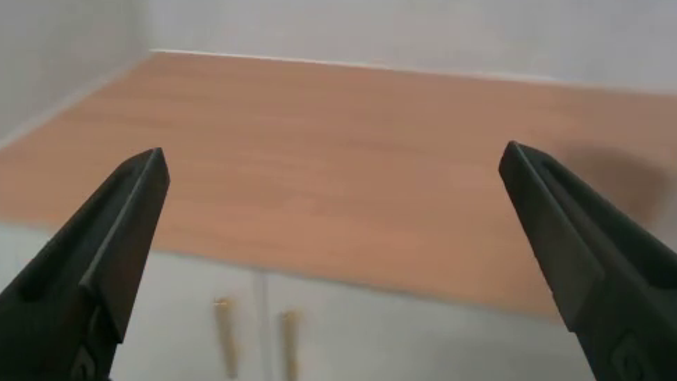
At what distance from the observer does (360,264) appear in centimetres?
46.6

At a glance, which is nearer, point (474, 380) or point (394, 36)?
point (474, 380)

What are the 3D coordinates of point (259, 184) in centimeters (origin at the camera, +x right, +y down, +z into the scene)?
(-10.3, -0.8, 57.5)

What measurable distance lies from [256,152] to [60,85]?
0.40 m

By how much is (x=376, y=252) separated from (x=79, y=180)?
39.2 centimetres

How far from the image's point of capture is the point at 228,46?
955mm

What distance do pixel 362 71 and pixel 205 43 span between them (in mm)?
350

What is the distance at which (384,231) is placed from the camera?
0.51 metres

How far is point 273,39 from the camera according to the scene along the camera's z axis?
93.5 cm

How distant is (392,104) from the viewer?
78.2cm

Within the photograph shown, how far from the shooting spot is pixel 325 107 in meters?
0.76

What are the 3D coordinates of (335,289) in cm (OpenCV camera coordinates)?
(-0.5, 10.2, 47.0)

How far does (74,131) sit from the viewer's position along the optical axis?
66.7 cm

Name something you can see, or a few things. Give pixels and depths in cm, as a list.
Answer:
- cabinet doors (346, 341): 52.9 cm
- counter (388, 189): 57.6 cm

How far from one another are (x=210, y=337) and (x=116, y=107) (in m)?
0.43

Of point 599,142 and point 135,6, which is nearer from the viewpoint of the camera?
point 599,142

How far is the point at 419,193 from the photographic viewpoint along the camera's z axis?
1.881ft
